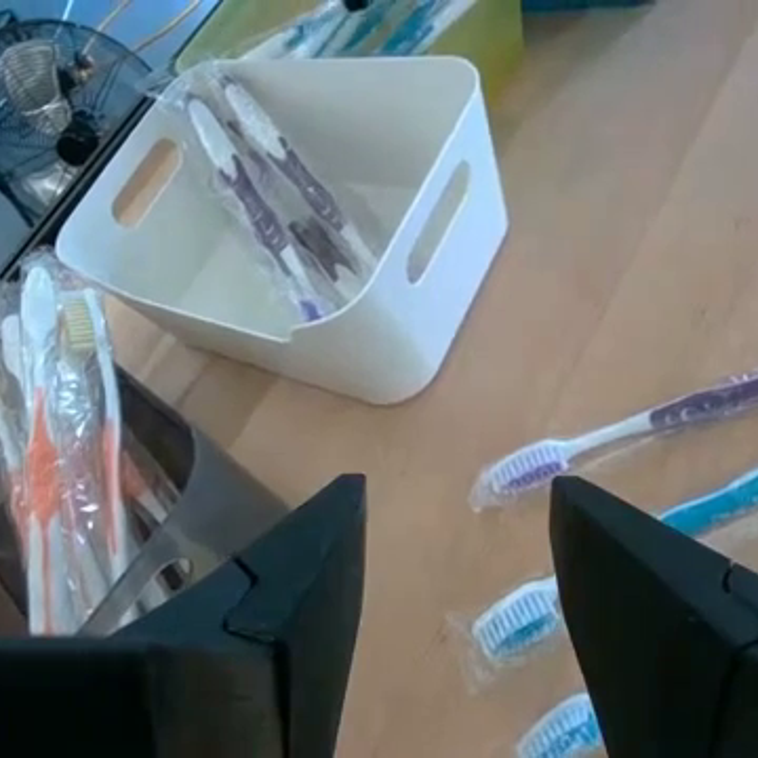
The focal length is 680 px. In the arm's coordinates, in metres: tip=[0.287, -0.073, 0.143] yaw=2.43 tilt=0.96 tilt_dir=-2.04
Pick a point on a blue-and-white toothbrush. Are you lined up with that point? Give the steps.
Blue-and-white toothbrush: pixel (571, 727)
Spot straight below the gripper: (572, 672)
Error right in the picture ≈ -0.002 m
Error up in the picture ≈ -0.018 m
Picture right, in the arm's axes = (cos(yaw), sin(yaw)) = (cos(2.43), sin(2.43)) = (-0.757, 0.653)
Picture up, in the arm's axes = (-sin(yaw), cos(yaw)) = (-0.653, -0.757)
Move = error right · picture right + error up · picture up = -0.002 · (-0.757, 0.653) + (-0.018) · (-0.653, -0.757) = (0.013, 0.012) m
New position = tip + move = (0.287, -0.073) + (0.013, 0.012) = (0.300, -0.061) m
Distance to move = √(0.013² + 0.012²) = 0.018 m
Lined up (within 0.02 m)? 0.018 < 0.02, so yes
